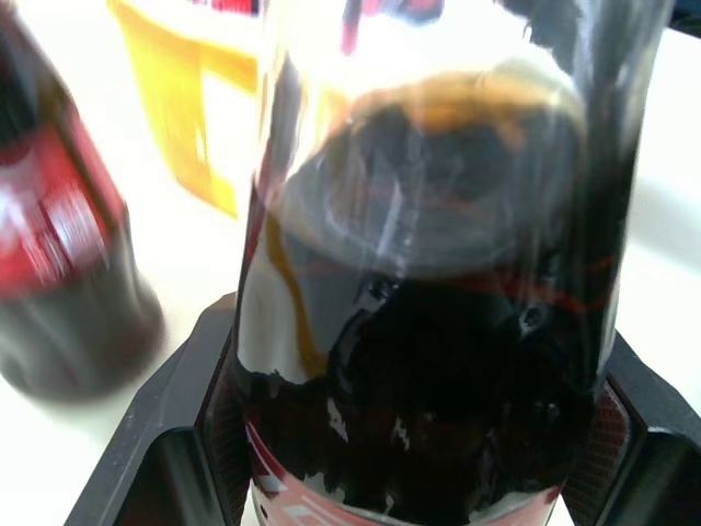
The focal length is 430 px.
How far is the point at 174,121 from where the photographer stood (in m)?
0.206

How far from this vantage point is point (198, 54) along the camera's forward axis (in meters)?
0.165

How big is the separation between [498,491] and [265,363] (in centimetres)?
3.7

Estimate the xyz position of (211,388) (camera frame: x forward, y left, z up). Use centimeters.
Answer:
(6.3, 2.0, -1.8)

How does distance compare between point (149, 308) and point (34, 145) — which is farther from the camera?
point (149, 308)

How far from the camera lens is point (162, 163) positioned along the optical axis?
25.8 cm

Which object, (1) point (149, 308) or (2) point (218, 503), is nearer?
(2) point (218, 503)

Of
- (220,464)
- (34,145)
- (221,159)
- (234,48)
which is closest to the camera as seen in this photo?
(220,464)

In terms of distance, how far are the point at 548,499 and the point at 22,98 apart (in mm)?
125

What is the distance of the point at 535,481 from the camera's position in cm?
6.1

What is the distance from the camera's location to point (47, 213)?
102mm

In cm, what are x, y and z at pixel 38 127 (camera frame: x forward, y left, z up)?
(9.5, 6.9, 3.1)

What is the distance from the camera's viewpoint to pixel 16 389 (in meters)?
0.157

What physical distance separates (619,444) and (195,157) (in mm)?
210

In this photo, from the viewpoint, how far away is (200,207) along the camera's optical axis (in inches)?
9.52

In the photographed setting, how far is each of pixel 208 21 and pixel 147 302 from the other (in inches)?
4.49

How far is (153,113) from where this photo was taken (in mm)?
212

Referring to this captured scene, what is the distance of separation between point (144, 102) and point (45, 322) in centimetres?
13.2

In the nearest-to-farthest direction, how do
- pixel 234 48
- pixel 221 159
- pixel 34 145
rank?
1. pixel 34 145
2. pixel 234 48
3. pixel 221 159

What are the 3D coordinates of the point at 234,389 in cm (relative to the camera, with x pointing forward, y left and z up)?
(6.7, 1.8, -1.9)

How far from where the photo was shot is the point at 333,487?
0.058m

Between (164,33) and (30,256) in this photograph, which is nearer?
(30,256)
